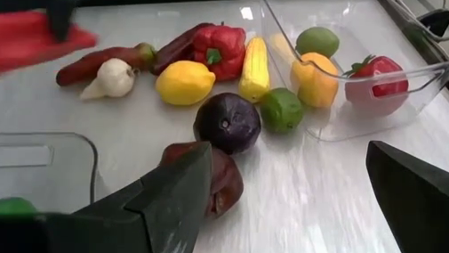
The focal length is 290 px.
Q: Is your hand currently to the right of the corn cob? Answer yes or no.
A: yes
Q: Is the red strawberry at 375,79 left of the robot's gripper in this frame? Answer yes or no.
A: no
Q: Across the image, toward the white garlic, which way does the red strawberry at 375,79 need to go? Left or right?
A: left
